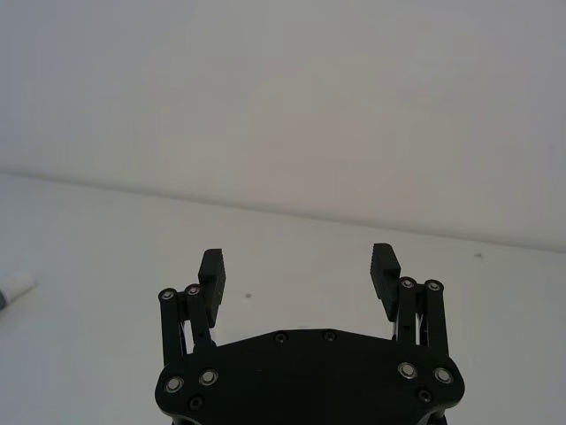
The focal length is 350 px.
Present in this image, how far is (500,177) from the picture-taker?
1.389ft

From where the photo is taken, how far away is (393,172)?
0.441 m

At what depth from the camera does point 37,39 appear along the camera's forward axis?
46.6 cm

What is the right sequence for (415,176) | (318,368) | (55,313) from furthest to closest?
(415,176), (55,313), (318,368)

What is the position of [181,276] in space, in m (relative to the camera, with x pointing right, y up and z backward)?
(-0.112, -0.070, -0.379)

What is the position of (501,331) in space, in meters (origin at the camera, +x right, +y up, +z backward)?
(0.206, -0.113, -0.326)

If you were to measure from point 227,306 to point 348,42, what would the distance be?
0.310 metres

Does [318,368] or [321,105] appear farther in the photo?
[321,105]

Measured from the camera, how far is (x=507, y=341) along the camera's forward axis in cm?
31.8

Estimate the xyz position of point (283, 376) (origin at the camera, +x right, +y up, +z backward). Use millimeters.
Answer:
(0, -49, -103)

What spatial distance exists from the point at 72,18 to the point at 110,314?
382 mm

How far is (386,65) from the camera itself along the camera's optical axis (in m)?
0.382

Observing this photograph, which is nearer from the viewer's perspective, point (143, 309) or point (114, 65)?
point (143, 309)

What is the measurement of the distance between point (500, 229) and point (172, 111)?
0.473m

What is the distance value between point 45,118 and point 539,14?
25.56 inches

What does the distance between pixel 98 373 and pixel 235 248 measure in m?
0.191

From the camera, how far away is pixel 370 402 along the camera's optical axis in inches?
3.75

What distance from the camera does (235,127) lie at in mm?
461

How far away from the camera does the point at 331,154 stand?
1.462 feet

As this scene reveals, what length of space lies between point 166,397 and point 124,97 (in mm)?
479

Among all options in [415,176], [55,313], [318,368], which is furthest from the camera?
[415,176]

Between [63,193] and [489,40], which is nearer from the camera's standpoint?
[489,40]

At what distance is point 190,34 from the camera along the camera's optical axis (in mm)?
414
